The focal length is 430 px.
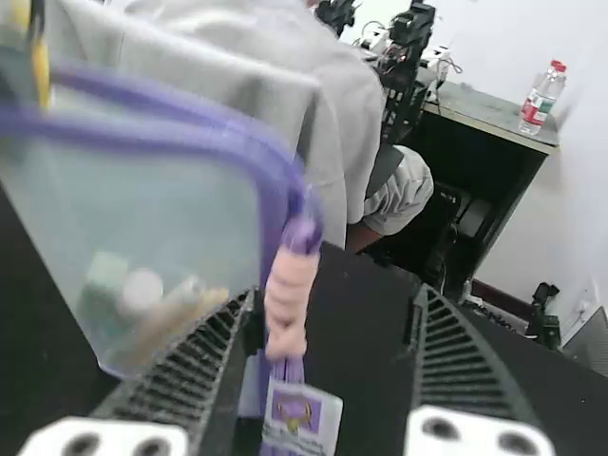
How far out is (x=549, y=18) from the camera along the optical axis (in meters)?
1.517

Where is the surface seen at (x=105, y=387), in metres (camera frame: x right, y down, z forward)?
(-0.120, 0.101, 0.269)

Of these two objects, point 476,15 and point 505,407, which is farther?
point 476,15

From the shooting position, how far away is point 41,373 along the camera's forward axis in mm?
265

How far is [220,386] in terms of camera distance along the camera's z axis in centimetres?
9.4

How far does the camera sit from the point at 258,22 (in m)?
0.596

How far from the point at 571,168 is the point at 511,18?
59.9 centimetres

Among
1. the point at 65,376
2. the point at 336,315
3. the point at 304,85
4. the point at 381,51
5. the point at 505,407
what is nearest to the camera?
the point at 505,407

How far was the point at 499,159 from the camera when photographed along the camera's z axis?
5.353ft

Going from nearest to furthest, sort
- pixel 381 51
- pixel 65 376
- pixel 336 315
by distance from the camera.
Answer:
1. pixel 65 376
2. pixel 336 315
3. pixel 381 51

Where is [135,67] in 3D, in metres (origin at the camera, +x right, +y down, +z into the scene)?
(-0.208, -0.199, 0.550)

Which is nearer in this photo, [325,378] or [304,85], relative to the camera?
[325,378]

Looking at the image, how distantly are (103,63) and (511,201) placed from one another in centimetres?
150.2

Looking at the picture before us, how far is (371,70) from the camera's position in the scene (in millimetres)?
661

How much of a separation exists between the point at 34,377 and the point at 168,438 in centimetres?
24.1

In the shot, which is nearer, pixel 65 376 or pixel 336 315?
pixel 65 376

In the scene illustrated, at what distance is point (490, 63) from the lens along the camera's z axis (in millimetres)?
1683

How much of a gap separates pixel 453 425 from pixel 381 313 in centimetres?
31.4

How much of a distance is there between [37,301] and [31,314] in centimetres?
1.3

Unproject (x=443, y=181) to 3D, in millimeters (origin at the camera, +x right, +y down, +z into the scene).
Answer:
(602, -177, 1792)

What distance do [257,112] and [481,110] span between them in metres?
1.298

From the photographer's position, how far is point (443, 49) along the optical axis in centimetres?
170.1

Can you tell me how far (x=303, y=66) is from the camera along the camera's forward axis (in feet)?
1.914
